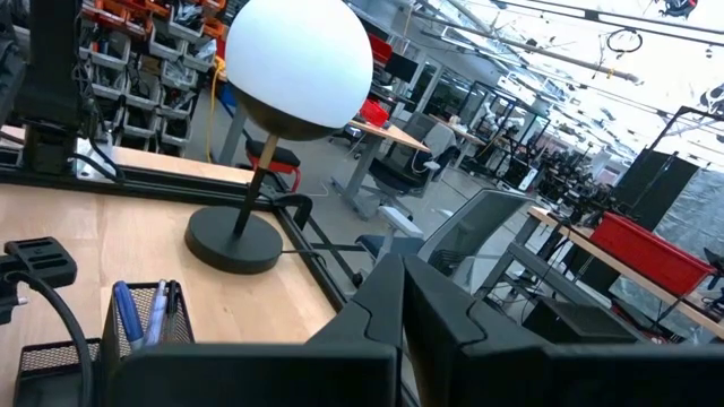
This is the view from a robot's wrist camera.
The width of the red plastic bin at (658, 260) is 237 mm.
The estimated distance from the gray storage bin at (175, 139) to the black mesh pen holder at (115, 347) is 2056 mm.
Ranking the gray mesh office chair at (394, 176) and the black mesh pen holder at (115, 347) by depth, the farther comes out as the gray mesh office chair.
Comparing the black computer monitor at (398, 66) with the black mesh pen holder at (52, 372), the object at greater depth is the black computer monitor.
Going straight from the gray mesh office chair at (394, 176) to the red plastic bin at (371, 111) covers 667 mm.
